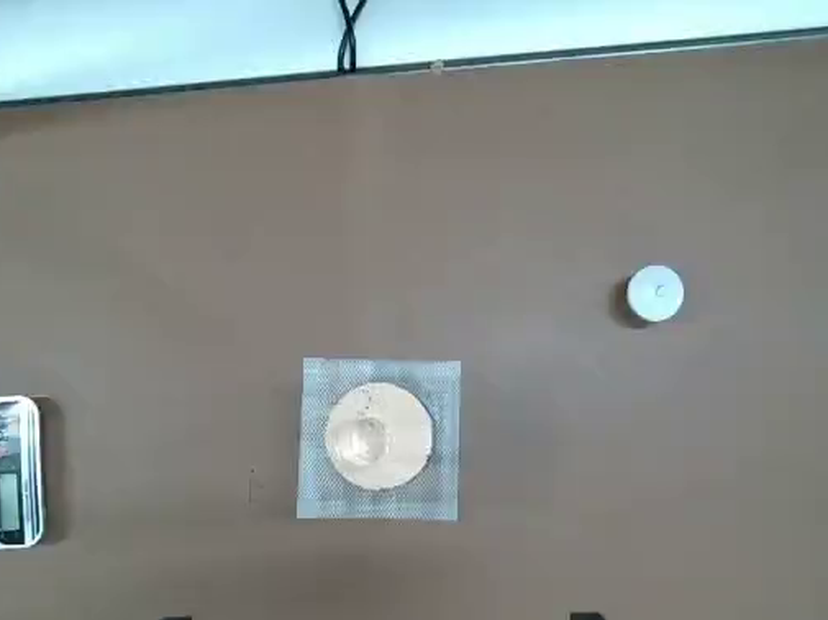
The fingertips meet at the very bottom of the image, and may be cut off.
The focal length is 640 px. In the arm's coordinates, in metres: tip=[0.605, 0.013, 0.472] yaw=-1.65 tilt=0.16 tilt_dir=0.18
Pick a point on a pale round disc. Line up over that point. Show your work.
Pale round disc: pixel (379, 427)
Where the gripper would land: (433, 484)
Offset right in the image ≈ -0.041 m
Offset up in the image ≈ 0.045 m
Image right, in the arm's axes = (cos(yaw), sin(yaw)) = (cos(-1.65), sin(-1.65)) = (-0.079, -0.997)
Image up, in the arm's axes = (-sin(yaw), cos(yaw)) = (0.997, -0.079)
Move = offset right · image right + offset up · image up = -0.041 · (-0.079, -0.997) + 0.045 · (0.997, -0.079) = (0.048, 0.037) m
Target = tip + move = (0.605, 0.013) + (0.048, 0.037) = (0.653, 0.050) m
Length of the move = √(0.048² + 0.037²) = 0.061 m
Lined up before the move (within 0.02 m)? 0.061 ≥ 0.02, so no
